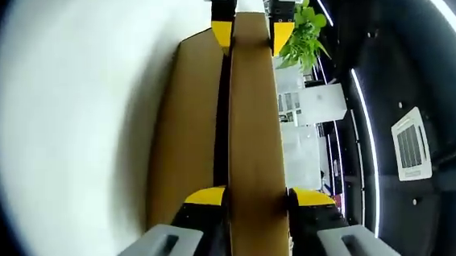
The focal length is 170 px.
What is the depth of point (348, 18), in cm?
322.6
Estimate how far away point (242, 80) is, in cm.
15.3
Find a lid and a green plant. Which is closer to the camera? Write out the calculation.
Lid: at (255, 149), depth ≈ 12.2 cm
Green plant: at (302, 37), depth ≈ 62.5 cm
Comparison: 12.2 < 62.5
Closer: lid
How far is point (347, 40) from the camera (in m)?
3.634
